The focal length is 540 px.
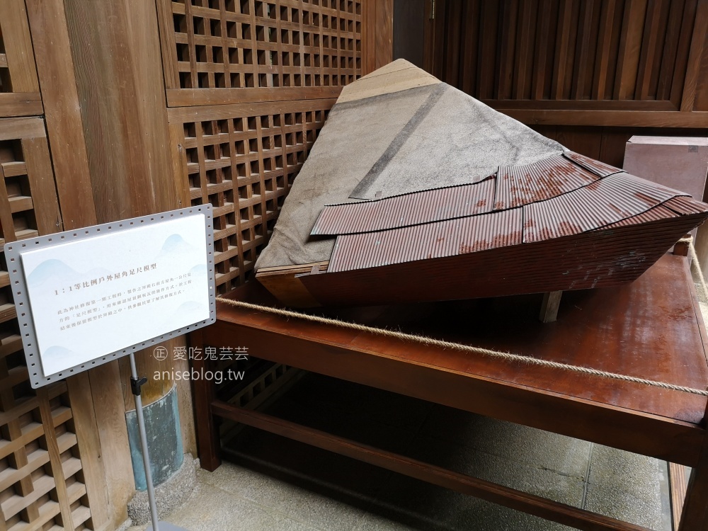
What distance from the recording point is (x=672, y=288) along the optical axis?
2.18 meters

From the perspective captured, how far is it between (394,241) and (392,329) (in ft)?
1.29

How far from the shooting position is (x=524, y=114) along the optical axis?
3906mm

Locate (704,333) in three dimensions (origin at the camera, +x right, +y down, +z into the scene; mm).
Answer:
(1143, 220, 1753)

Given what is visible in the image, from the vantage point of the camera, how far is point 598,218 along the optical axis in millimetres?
1366

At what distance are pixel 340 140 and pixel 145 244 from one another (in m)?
1.15

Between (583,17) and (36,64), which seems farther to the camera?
(583,17)

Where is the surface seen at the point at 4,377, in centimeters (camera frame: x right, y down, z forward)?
(-92, 29, 142)

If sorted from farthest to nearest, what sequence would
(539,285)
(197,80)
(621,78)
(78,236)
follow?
1. (621,78)
2. (197,80)
3. (539,285)
4. (78,236)

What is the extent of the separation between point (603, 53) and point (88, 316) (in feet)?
11.8

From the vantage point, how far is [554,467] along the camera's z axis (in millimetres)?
2201

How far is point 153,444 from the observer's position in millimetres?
1881

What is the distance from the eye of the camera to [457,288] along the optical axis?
5.25 ft

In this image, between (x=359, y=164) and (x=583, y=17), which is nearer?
(x=359, y=164)

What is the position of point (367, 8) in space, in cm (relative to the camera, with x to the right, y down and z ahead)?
(7, -134, 282)

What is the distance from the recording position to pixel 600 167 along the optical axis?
65.8 inches

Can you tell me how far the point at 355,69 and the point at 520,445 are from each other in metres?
2.02

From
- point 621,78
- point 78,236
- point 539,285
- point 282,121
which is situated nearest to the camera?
point 78,236

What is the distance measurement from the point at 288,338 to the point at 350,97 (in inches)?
51.0

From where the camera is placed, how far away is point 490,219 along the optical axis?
156 centimetres

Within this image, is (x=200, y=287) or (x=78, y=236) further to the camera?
(x=200, y=287)

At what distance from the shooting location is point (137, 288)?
1.41m

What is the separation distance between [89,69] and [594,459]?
2342 mm
